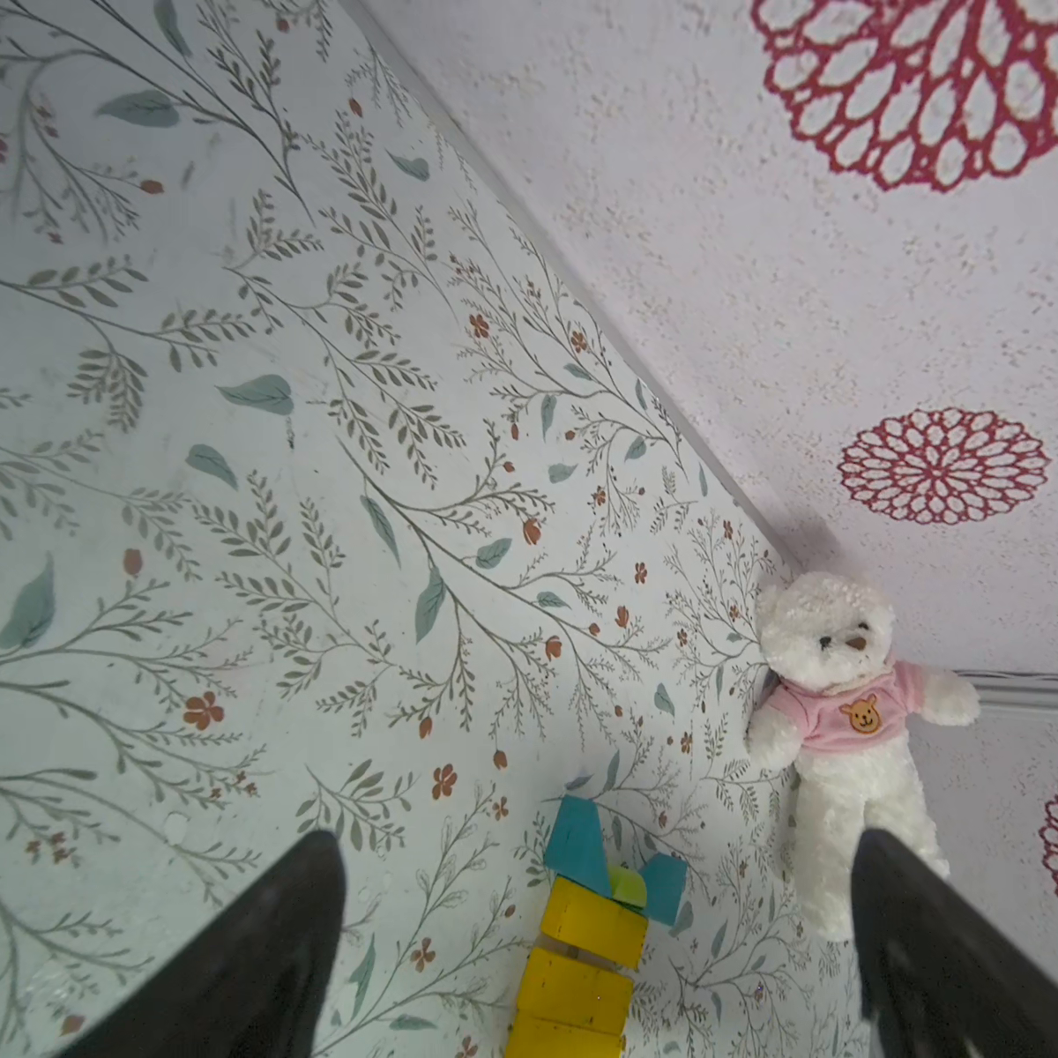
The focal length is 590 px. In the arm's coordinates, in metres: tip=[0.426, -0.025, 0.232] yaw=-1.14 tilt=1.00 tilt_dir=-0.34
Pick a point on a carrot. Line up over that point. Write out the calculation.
Carrot: pixel (590, 963)
Spot straight below the gripper: (201, 724)
Error right in the picture ≈ 0.230 m
Error up in the picture ≈ -0.161 m
Picture right, in the arm's axes = (cos(yaw), sin(yaw)) = (cos(-1.14), sin(-1.14)) = (0.418, -0.909)
Picture up, in the arm's axes = (-sin(yaw), cos(yaw)) = (0.909, 0.418)
Move = error right · picture right + error up · picture up = 0.230 · (0.418, -0.909) + (-0.161) · (0.909, 0.418) = (-0.050, -0.276) m
Goal = tip + move = (0.426, -0.025) + (-0.050, -0.276) = (0.376, -0.301) m
Distance to move = √((-0.050)² + (-0.276)²) = 0.280 m
Already lined up (within 0.02 m)? 0.280 ≥ 0.02, so no
